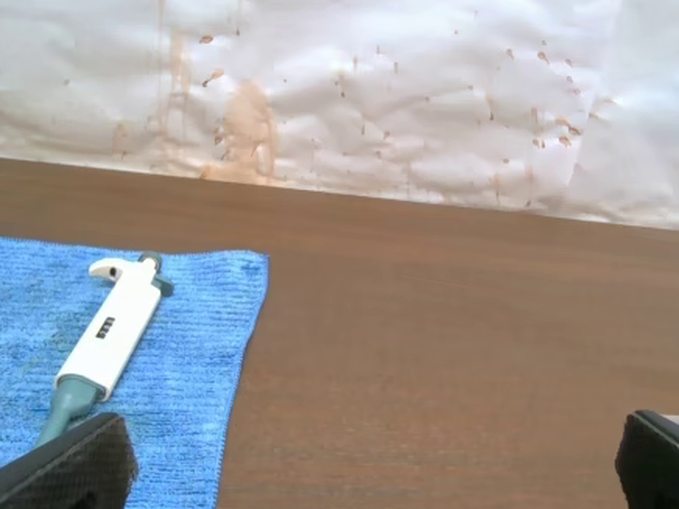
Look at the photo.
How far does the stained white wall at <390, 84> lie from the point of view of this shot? 56.2 centimeters
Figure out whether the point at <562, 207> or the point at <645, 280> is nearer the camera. the point at <645, 280>
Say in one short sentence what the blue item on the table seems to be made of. It seems to be made of soft, ribbed fabric, like a microfiber cloth.
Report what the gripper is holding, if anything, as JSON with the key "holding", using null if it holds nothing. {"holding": null}
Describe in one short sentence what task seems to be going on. The gripper may be about to pick up or move the pipette, though the photo doesn't make the task certain.
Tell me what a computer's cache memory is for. Keeping frequently used data quickly accessible
